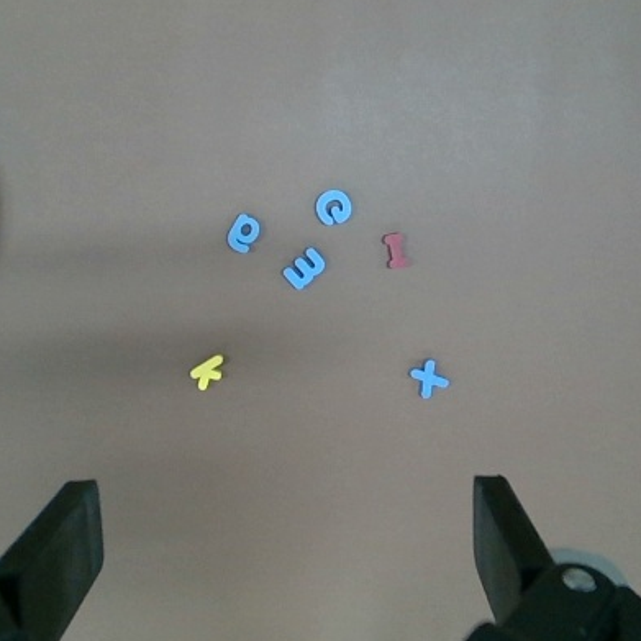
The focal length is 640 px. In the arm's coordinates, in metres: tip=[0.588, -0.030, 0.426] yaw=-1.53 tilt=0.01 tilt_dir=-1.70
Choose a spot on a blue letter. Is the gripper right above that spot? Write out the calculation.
Blue letter: pixel (302, 271)
Where the gripper would land: (308, 267)
Error right in the picture ≈ -0.006 m
Error up in the picture ≈ -0.003 m
Picture right, in the arm's axes = (cos(yaw), sin(yaw)) = (cos(-1.53), sin(-1.53)) = (0.041, -0.999)
Picture up, in the arm's axes = (-sin(yaw), cos(yaw)) = (0.999, 0.041)
Move = error right * picture right + error up * picture up = -0.006 * (0.041, -0.999) + (-0.003) * (0.999, 0.041) = (-0.003, 0.006) m
Goal = tip + move = (0.588, -0.030) + (-0.003, 0.006) = (0.585, -0.024) m
Length of the move = sqrt((-0.003)^2 + 0.006^2) = 0.007 m
Lined up (within 0.02 m)? 0.007 < 0.02, so yes
